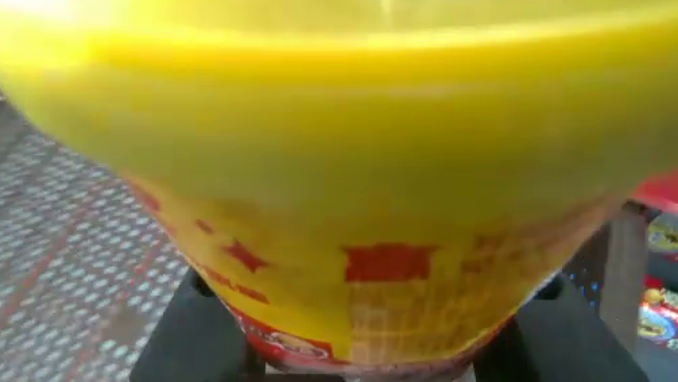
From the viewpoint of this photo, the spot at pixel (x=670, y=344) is 20.6 inches away.
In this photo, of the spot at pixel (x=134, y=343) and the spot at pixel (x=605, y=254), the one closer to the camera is the spot at pixel (x=605, y=254).
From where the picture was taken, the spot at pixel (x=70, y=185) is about 13.8 inches away.
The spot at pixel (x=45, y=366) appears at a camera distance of 11.2 inches.
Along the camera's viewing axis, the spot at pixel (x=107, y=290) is 12.1 inches out.
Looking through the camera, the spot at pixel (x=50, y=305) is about 12.0 inches away.
